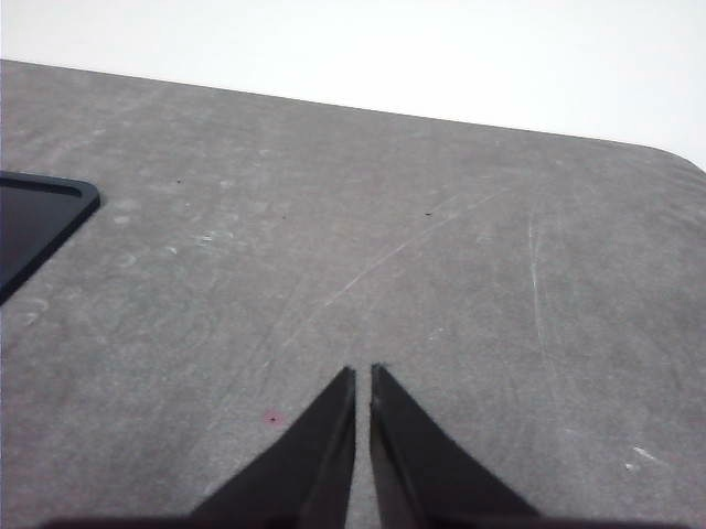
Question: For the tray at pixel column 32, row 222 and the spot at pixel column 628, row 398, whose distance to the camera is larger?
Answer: The tray at pixel column 32, row 222 sits farther back.

